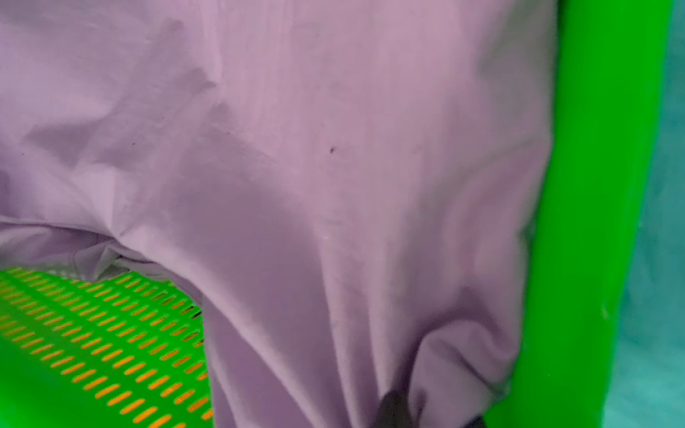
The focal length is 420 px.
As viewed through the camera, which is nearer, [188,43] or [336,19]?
[336,19]

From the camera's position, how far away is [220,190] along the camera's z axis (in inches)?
6.73

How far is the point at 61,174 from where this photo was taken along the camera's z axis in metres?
0.224

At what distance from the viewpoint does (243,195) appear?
0.166m

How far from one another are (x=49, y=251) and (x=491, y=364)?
239 mm

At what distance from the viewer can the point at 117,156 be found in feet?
0.650

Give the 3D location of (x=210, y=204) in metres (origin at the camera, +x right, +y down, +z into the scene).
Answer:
(-0.048, -0.004, 0.171)

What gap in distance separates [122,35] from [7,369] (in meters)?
0.133

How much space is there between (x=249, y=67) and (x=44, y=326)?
138 mm

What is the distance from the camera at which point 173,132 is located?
0.187 metres

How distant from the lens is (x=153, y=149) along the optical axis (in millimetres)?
189

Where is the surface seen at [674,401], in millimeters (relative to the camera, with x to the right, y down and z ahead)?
(99, 53, 114)

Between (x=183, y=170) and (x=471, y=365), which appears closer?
(x=471, y=365)

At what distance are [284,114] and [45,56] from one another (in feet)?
0.459

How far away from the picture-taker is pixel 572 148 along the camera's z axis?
79mm

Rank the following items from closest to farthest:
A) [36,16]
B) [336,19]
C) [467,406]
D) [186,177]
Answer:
[467,406]
[336,19]
[186,177]
[36,16]

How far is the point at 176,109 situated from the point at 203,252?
6.2 centimetres

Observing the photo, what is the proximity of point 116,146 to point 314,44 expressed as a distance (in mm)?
117

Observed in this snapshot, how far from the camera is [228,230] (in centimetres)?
16.5

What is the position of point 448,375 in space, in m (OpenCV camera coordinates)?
(0.022, 0.030, 0.085)

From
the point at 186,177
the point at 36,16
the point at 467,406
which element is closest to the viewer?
the point at 467,406

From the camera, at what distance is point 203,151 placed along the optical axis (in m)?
0.178

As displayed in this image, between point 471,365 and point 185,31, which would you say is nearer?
point 471,365
